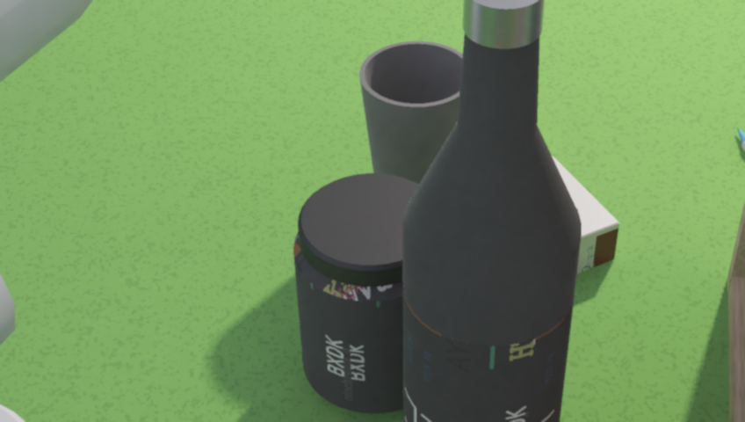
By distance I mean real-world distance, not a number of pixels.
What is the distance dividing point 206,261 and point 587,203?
23.9 centimetres

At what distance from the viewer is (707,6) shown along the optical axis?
101.5 centimetres

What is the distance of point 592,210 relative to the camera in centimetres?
78.5

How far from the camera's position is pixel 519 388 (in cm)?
56.1

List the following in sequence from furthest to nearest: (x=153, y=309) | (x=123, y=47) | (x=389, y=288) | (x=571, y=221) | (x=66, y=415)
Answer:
(x=123, y=47)
(x=153, y=309)
(x=66, y=415)
(x=389, y=288)
(x=571, y=221)

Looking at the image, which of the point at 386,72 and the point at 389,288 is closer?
the point at 389,288

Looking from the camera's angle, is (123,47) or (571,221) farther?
(123,47)

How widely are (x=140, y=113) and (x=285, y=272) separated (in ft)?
0.66

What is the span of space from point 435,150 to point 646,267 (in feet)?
0.50

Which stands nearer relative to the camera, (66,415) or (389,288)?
(389,288)

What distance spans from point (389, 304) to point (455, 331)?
11.0 cm

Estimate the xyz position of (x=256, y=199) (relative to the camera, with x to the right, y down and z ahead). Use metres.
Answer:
(-0.077, -0.008, 0.848)

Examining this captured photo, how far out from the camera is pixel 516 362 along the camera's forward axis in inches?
21.61

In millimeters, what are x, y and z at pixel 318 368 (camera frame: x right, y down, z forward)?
(-29, 86, 695)

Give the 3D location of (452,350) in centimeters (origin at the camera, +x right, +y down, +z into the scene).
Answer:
(3.4, 6.0, 54.8)

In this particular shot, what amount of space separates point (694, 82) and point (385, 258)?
396mm

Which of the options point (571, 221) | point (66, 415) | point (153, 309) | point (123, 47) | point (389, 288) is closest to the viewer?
point (571, 221)

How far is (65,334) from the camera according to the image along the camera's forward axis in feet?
2.49

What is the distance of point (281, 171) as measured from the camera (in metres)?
0.87

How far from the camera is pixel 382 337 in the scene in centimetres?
66.1

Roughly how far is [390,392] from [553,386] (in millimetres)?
134

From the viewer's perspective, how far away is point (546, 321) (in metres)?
0.54

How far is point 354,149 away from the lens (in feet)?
2.91
